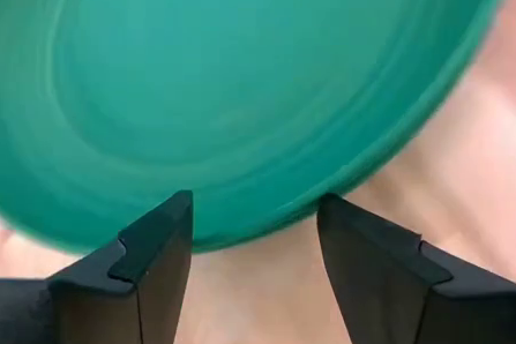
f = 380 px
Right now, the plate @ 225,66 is 8 cm from the gripper tips.
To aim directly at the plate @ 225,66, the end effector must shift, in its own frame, up.
